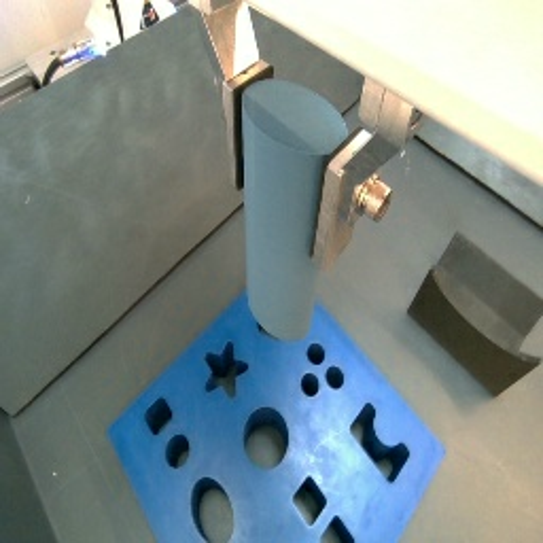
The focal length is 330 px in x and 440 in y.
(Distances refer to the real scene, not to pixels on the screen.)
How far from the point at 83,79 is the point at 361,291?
1.269 feet

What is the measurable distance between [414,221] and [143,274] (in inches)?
15.30

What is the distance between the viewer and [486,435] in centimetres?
36.1

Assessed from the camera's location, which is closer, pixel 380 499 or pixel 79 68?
pixel 380 499

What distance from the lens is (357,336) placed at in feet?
1.353

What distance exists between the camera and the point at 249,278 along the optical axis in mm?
182

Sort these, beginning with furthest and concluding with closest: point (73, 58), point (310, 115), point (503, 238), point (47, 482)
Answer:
point (73, 58)
point (503, 238)
point (47, 482)
point (310, 115)

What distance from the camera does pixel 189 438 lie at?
31.4 centimetres

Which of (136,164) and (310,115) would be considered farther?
(136,164)

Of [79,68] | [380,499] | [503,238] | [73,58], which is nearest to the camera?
[380,499]

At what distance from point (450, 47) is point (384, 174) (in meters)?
0.499

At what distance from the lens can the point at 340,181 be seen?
0.383 ft

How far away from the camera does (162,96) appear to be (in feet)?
1.380

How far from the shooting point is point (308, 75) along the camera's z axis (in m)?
0.534

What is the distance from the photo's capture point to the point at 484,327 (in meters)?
0.365

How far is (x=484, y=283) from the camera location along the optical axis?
1.287 ft

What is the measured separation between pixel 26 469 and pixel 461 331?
48.4 cm

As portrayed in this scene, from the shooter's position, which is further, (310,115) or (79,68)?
(79,68)

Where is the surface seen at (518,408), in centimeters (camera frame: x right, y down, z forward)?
(28.8, 11.5, 37.4)

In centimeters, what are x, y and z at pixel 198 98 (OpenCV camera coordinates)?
(-9.0, -17.7, 44.5)

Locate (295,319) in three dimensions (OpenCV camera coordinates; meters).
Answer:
(0.017, 0.019, 0.184)

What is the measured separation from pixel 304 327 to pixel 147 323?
284 millimetres

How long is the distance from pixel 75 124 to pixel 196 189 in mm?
152
